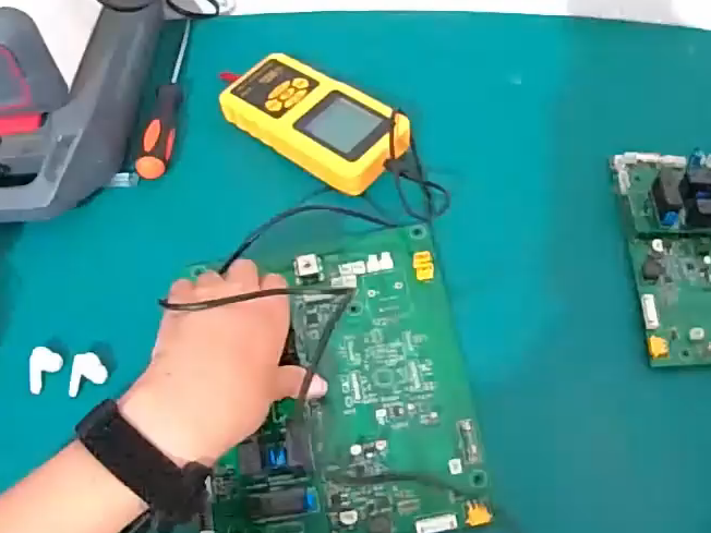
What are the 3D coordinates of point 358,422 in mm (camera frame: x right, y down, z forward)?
(2, 94, 396)

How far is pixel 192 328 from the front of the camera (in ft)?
1.037

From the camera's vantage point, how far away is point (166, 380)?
28.5cm

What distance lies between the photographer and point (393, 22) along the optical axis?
0.567 meters

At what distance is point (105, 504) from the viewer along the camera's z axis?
10.06 inches

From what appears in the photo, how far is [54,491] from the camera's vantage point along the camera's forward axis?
0.249 m

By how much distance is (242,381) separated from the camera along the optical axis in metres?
0.307

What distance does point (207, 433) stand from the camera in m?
0.280

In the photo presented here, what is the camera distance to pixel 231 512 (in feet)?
1.191

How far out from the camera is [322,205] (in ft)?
1.499
